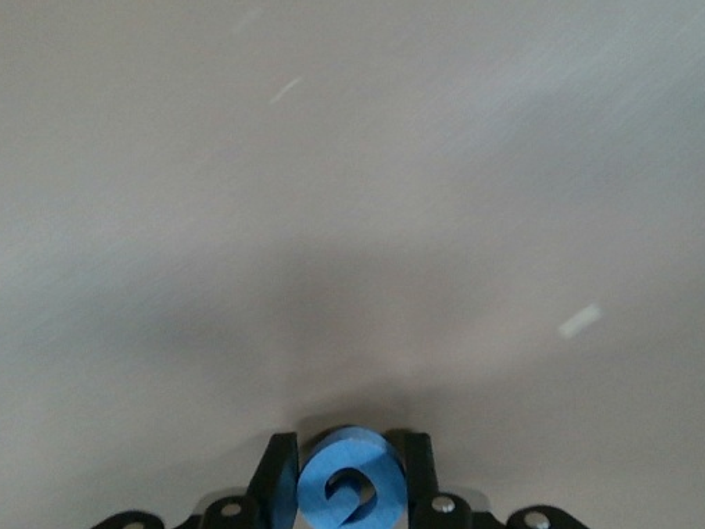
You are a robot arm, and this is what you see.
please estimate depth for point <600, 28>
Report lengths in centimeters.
14.8
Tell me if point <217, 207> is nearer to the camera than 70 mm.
No.
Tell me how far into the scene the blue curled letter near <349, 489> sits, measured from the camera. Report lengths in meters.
0.145
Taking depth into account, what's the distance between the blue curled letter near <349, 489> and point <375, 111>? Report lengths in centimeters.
10.5
